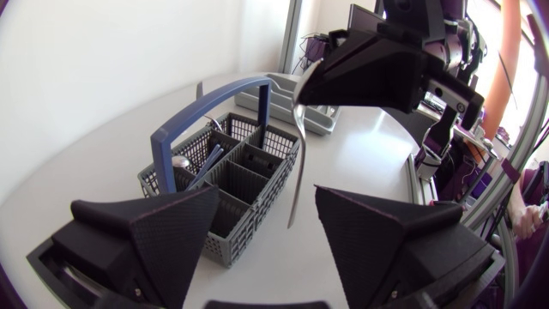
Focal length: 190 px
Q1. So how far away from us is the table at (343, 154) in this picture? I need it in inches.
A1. 19.9in

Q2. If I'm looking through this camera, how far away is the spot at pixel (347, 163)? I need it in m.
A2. 0.476m

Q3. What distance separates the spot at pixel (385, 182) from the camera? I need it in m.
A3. 0.429m

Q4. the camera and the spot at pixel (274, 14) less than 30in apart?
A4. no

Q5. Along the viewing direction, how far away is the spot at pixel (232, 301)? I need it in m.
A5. 0.196m

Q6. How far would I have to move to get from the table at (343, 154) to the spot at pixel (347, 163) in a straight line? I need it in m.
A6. 0.037m

